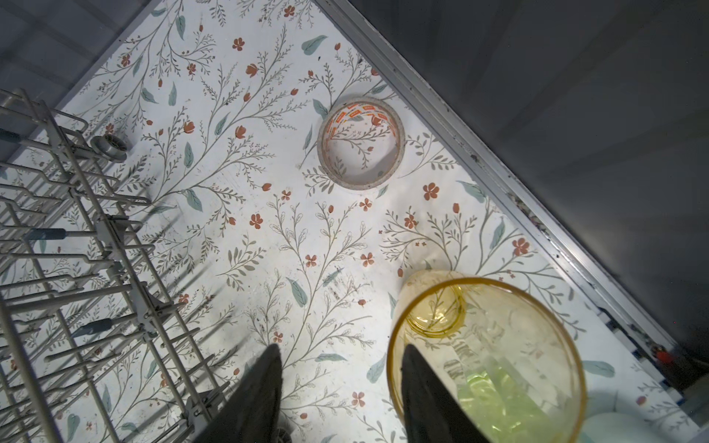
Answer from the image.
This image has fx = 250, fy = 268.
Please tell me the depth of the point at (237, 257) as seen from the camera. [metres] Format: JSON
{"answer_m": 0.292}
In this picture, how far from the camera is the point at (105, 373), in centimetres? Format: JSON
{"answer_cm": 28.4}
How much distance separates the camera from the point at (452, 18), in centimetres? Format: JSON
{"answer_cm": 20.5}
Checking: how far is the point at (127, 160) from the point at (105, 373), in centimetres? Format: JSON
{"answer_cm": 24.6}
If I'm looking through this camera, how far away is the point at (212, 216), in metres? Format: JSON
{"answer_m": 0.303}
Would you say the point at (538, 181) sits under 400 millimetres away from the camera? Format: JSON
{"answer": true}
